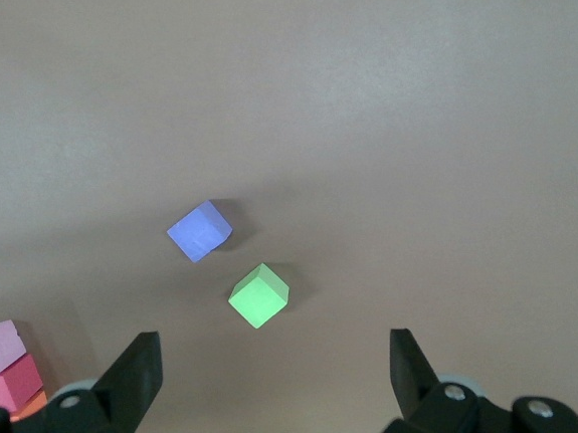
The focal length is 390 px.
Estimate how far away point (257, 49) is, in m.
0.550
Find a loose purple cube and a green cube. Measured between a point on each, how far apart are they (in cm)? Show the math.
Loose purple cube: at (200, 230), depth: about 53.7 cm
Green cube: at (259, 294), depth: about 54.9 cm
Gap across the image: about 12.2 cm
Depth gap = 54.9 - 53.7 = 1.2 cm
Distance = sqrt(gap across the image^2 + depth gap^2) = sqrt(12.2^2 + 1.2^2) = 12.3 cm
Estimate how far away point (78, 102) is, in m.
0.570
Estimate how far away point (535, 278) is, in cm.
59.5
